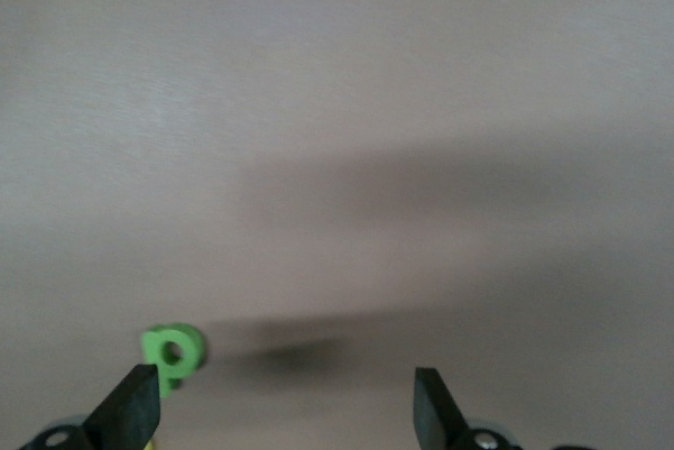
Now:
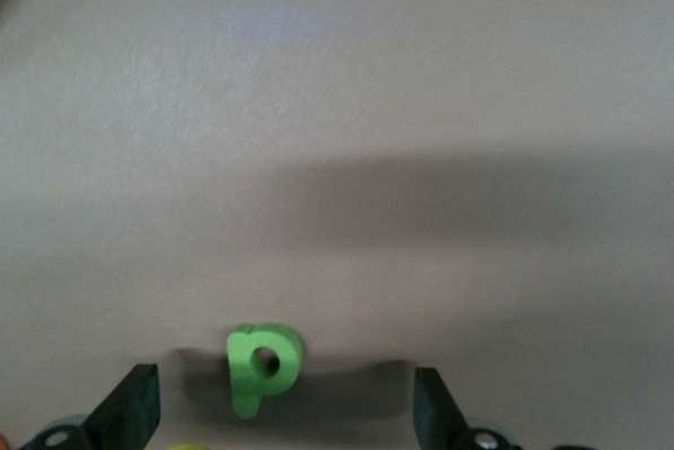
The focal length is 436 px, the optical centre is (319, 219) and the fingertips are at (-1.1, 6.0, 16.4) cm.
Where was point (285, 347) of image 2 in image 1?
[187, 341]
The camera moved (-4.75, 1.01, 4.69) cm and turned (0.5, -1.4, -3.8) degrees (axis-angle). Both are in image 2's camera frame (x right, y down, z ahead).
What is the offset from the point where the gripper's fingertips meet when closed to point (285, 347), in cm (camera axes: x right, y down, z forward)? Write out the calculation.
Same point in image 1: (187, 341)
Lens distortion: small
With the camera's turn undone = (187, 341) rotated by (-0.5, 1.4, 3.8) degrees = (190, 336)
Shift in x = 190 - 285 = -95 px
Pixels from centre = 190 - 319 = -129 px
Depth = (focal length * move right - pixels from centre * move ahead) / shift = (436 * (-4.75) - (-129) * 4.69) / (-95) = (-2071 - (-605.01)) / (-95) = -1465.99 / (-95) = 15.4 cm
Right of the camera = (x - centre x) * depth / focal length = (285 - 319) * 15.4 / 436 = -1.2 cm
Down from the camera = (y - centre y) * depth / focal length = (347 - 219) * 15.4 / 436 = 4.5 cm
From the fingertips = (right, down, depth) - fingertips = (-1.2, 4.5, 15.4) - (-1.1, 6.0, 16.4) = (-0.1, -1.5, -1.0) cm
Would the fingertips close on that exact spot? maybe
